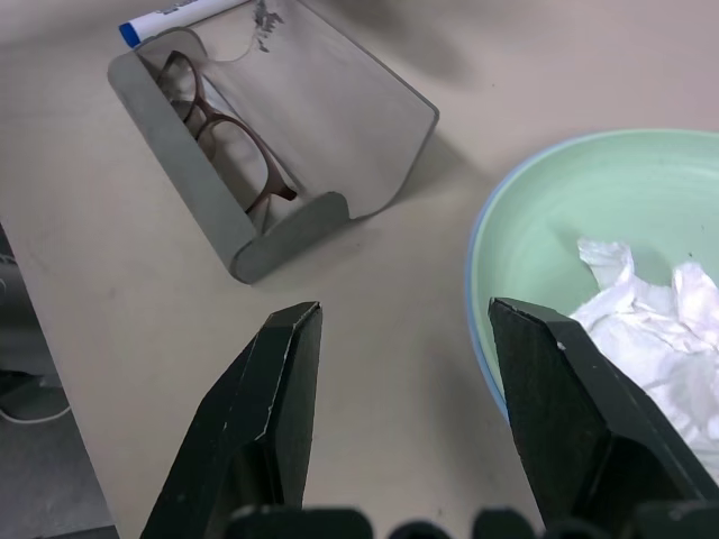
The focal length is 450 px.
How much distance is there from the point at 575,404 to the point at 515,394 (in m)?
0.020

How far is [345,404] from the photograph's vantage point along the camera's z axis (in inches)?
4.81

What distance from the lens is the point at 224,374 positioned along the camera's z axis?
0.062m

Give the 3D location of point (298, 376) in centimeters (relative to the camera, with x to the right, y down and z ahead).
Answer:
(-0.8, 1.6, 6.6)

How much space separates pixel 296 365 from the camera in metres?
0.065

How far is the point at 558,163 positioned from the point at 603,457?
0.136 metres

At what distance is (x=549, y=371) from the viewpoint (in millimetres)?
65

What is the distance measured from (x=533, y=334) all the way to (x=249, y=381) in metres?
0.045

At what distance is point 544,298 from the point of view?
146 mm

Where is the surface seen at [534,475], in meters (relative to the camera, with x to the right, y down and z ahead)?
(0.030, 0.034, 0.072)

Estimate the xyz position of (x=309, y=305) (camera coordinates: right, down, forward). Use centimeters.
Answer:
(-0.8, 0.7, 8.1)

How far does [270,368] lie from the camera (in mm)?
62

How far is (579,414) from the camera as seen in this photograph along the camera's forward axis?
0.190 feet

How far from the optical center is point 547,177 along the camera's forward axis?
164 mm

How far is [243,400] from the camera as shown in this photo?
0.188 feet

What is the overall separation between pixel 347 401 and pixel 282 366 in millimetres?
66
